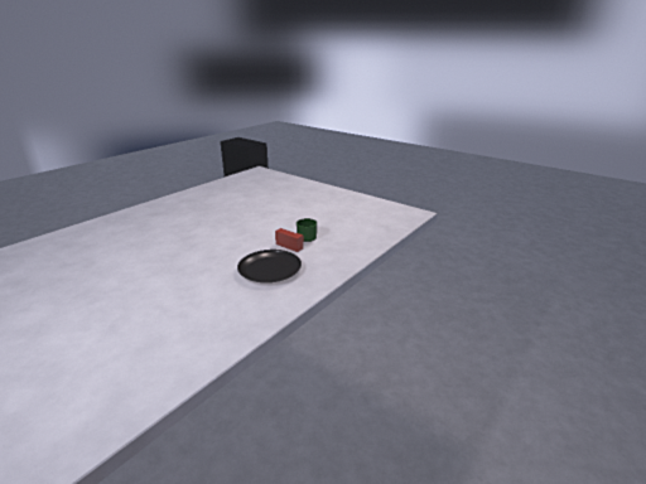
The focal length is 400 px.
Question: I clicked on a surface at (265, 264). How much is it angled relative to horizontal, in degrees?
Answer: around 1 degree

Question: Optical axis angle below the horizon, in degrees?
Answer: around 28 degrees

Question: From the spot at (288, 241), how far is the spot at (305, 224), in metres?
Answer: around 0.097 m

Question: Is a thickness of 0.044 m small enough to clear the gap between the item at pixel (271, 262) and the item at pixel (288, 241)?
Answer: no

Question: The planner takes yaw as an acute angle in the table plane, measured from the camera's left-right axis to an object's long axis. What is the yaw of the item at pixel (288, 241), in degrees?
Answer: around 36 degrees

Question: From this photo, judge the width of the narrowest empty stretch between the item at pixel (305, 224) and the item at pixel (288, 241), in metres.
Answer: around 0.028 m

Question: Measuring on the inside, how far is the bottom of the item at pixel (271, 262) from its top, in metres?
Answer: around 0.010 m

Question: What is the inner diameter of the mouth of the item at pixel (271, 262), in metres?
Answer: around 0.137 m

